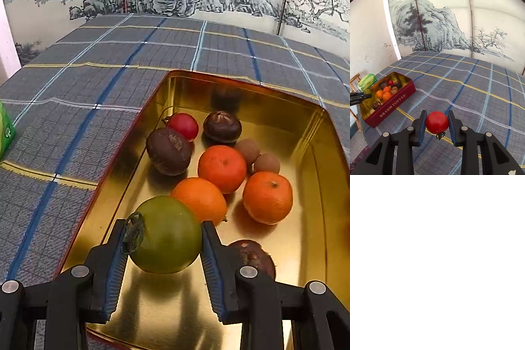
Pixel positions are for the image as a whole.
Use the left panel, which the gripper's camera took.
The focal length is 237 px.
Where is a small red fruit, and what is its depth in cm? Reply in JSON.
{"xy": [183, 126], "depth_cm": 21.0}
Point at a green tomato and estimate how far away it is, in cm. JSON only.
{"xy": [166, 234], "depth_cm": 10.4}
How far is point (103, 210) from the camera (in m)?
0.151
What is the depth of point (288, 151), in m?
0.228
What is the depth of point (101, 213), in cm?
14.7
